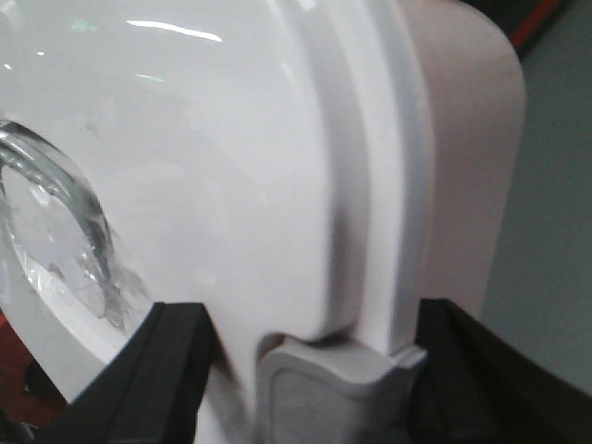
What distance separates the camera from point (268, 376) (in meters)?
0.096

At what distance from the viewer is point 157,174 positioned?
0.108 meters

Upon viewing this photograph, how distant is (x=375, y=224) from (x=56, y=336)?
0.697 feet

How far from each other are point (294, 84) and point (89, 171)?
0.076 metres

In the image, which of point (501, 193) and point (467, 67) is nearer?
point (467, 67)

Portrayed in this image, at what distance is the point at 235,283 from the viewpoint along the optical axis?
0.330 feet

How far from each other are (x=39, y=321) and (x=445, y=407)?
23.9 centimetres

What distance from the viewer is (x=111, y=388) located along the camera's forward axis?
77 millimetres

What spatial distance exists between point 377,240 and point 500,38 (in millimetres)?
66

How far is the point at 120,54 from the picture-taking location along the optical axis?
99 millimetres

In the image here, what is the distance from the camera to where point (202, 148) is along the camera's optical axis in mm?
93

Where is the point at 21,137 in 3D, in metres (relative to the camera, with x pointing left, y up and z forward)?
(0.087, 0.022, 0.147)

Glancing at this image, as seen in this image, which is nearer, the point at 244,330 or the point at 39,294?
the point at 244,330

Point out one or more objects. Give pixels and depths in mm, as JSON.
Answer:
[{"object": "bin", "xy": [231, 139], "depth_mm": 88}, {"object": "grey latch", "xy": [333, 388], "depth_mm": 83}]

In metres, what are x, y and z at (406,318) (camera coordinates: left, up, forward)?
(-0.021, -0.022, 0.089)

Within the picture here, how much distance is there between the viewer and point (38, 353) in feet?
0.913

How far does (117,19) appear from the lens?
9.7cm
